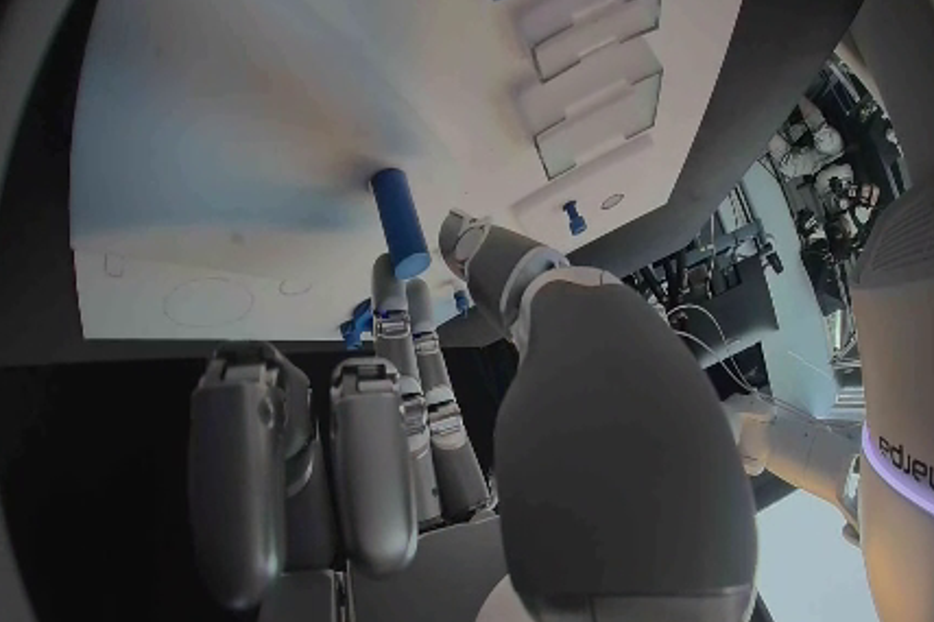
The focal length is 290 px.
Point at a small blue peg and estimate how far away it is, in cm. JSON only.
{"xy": [400, 219], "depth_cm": 11.7}
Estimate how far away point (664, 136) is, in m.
0.17
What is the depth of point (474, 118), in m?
0.12
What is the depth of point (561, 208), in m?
0.22
